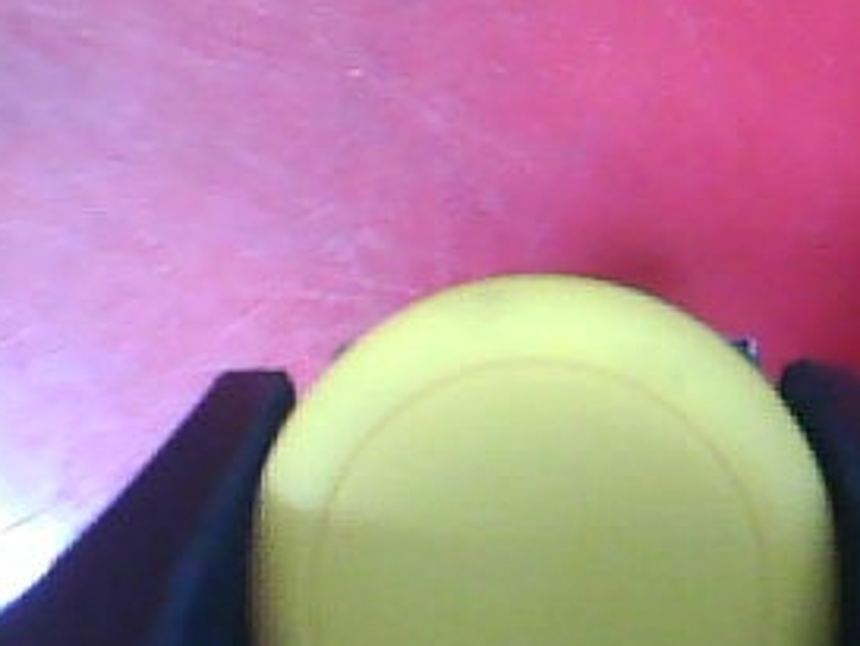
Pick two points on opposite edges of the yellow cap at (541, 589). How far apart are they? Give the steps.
Physical size ≈ 3.1 cm
Endpoints: (256, 589), (833, 589)
Size in the image = 833 - 256 = 577 px
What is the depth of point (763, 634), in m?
0.09
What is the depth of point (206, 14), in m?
0.20
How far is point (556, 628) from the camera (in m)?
0.10
